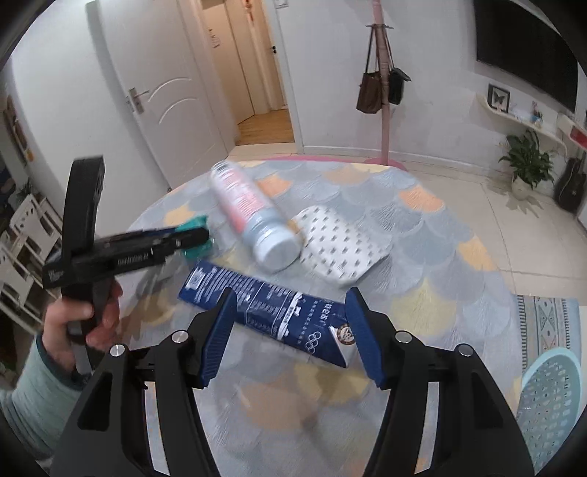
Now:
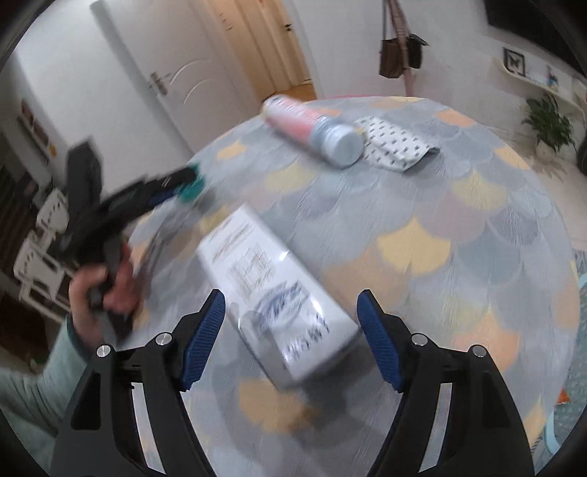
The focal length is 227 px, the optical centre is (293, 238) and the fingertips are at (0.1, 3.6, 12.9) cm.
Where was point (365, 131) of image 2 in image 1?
[305, 231]
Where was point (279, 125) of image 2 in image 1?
[221, 202]
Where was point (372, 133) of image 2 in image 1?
[312, 234]
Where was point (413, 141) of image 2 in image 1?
[355, 254]
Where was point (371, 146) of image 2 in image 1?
[308, 249]
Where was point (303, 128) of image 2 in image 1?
[238, 221]
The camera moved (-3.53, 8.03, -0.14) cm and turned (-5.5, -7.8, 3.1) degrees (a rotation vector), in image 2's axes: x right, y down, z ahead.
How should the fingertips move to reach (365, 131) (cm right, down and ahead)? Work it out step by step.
Same point in image 1: (305, 231)
Lens distortion: too large to triangulate
Estimated depth: about 20.1 cm
Right of the camera: about 7.3 cm
Down from the camera: about -10.8 cm
Offset = (right, down, depth) - fingertips = (7.3, -10.8, 20.1) - (0.1, 3.6, 12.9) = (7.2, -14.4, 7.2) cm
Is that point where the fingertips would close? no
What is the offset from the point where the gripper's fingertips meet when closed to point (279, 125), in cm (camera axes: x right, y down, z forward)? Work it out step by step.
Same point in image 1: (221, 202)
Lens distortion: too large to triangulate
Estimated depth: about 25.4 cm
Right of the camera: about -1.6 cm
Down from the camera: about -14.0 cm
Offset = (right, down, depth) - fingertips = (-1.6, -14.0, 25.4) - (0.1, 3.6, 12.9) = (-1.7, -17.6, 12.5) cm
Is that point where the fingertips would close? no
